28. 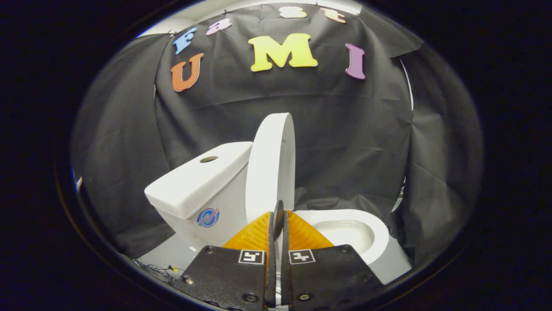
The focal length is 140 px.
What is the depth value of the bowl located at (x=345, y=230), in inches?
17.9
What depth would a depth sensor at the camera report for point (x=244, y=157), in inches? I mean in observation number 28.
14.7
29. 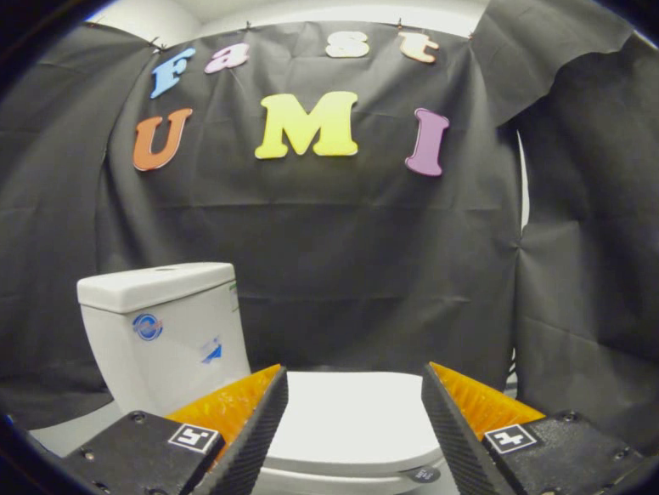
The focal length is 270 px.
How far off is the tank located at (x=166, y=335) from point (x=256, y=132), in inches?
38.4
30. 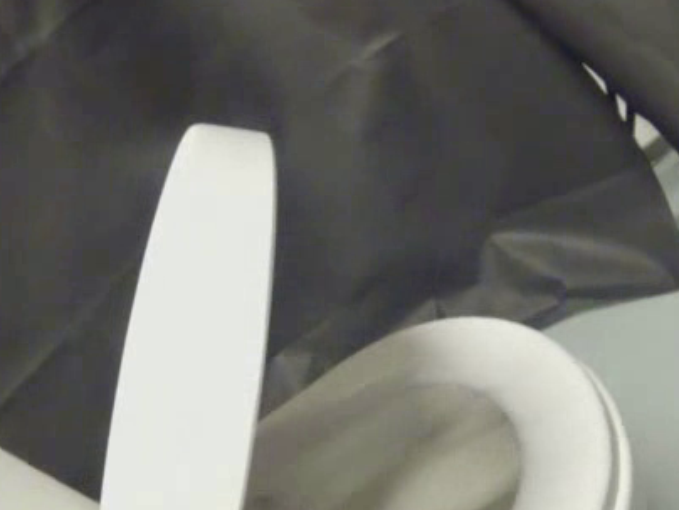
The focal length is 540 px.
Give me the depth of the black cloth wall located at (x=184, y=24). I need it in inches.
30.8
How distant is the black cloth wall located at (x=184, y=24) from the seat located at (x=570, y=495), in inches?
34.1
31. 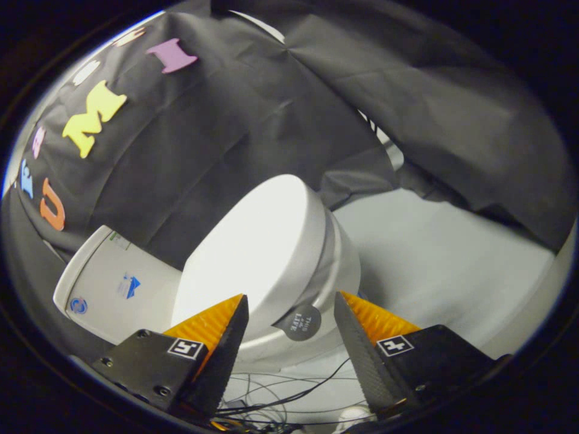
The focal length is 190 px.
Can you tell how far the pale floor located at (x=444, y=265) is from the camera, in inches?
16.6
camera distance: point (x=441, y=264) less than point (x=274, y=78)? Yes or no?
yes
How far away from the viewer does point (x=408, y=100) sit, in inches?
13.8
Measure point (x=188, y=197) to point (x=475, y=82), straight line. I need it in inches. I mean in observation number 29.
55.4
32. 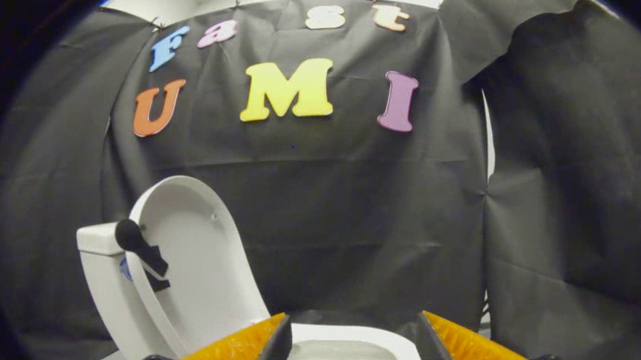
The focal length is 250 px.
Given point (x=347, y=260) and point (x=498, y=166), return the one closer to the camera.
point (x=498, y=166)
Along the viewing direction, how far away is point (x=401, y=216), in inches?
40.0
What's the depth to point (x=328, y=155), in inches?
41.3
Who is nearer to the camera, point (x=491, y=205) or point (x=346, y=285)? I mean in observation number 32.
point (x=491, y=205)
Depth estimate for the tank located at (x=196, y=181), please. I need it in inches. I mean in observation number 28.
8.1
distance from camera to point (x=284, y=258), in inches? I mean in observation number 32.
41.9
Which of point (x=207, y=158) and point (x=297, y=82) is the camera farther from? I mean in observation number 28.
point (x=297, y=82)
